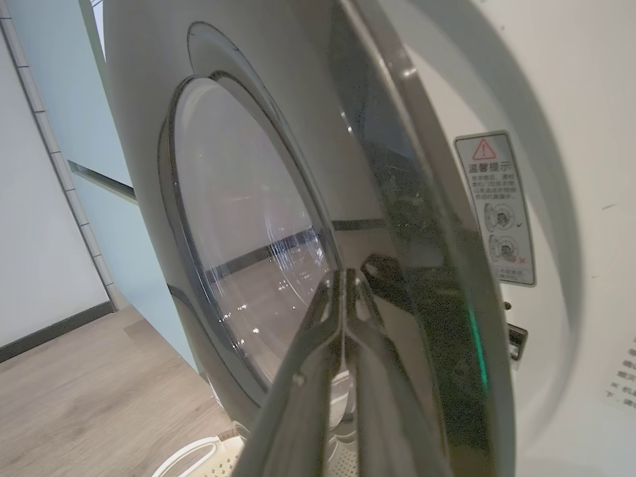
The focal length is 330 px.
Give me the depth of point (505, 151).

0.135 meters.

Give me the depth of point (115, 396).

0.796 meters.

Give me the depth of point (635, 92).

0.092 meters.

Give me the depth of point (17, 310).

0.961 meters.

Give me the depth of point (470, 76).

0.129 meters.

